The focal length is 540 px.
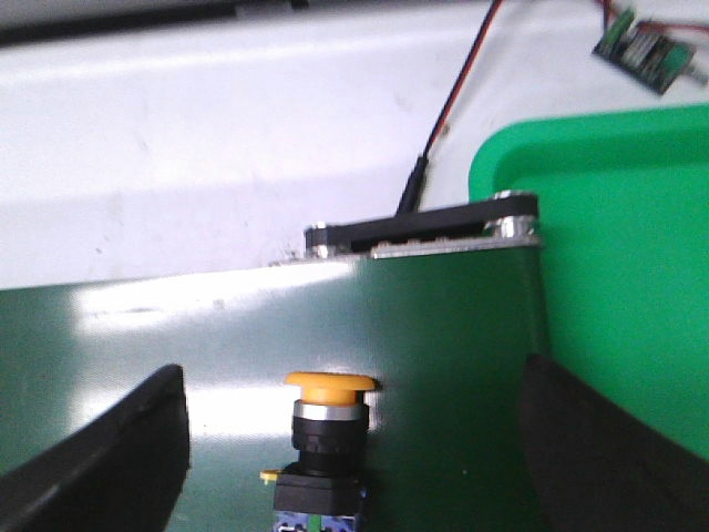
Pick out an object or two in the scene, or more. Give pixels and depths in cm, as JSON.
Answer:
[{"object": "button", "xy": [329, 438], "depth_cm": 22.0}]

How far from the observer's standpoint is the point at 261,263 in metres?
0.329

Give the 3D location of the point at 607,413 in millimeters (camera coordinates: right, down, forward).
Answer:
(41, 26, 88)

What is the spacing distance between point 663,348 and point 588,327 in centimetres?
3.9

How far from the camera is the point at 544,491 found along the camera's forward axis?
0.103 m

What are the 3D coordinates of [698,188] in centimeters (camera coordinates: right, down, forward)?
(19.8, -3.7, 31.4)

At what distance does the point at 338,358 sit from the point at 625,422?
6.71 inches

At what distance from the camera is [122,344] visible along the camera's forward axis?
0.258 meters

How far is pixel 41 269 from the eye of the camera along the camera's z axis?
0.341 meters

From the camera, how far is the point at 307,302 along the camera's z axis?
0.255 meters

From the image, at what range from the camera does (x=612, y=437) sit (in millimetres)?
81

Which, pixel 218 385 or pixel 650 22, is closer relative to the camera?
pixel 218 385

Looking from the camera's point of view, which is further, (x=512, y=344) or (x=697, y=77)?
(x=697, y=77)

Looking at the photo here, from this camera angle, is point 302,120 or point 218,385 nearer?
point 218,385

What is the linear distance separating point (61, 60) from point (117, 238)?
0.142 m

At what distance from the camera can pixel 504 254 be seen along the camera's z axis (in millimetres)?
250

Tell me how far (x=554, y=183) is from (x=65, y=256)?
0.301 metres

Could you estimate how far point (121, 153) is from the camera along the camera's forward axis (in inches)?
14.17
